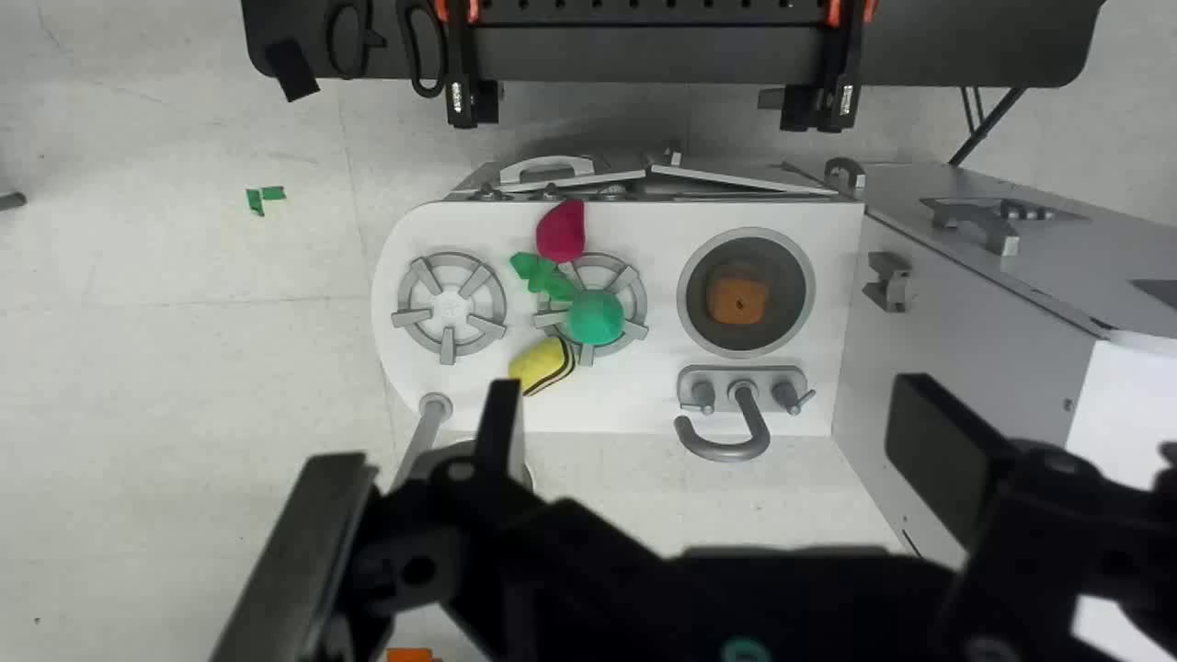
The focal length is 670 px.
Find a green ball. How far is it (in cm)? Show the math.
Pixel: (595, 317)
Endpoints: (566, 313), (624, 323)
Size in pixels = √((624 − 566)² + (323 − 313)²) = 59 px
Real size ≈ 7.0 cm
Depth = focal length × real size / size in pixels = 670 × 7.0 / 59 = 79.5 cm
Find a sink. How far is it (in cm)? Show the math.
Pixel: (785, 294)
Endpoints: (697, 341), (795, 243)
Size in pixels = √((795 − 697)² + (341 − 243)²) = 139 px
Real size ≈ 16.5 cm
Depth = focal length × real size / size in pixels = 670 × 16.5 / 139 = 79.5 cm
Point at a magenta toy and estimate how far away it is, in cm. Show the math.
Pixel: (560, 231)
Endpoints: (538, 291), (559, 203)
Size in pixels = √((559 − 538)² + (291 − 203)²) = 90 px
Real size ≈ 10.4 cm
Depth = focal length × real size / size in pixels = 670 × 10.4 / 90 = 77.4 cm
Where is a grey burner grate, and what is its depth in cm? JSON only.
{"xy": [623, 280], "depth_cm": 80.7}
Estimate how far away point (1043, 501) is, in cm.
10.6
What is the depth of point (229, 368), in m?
1.398
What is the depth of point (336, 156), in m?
1.238
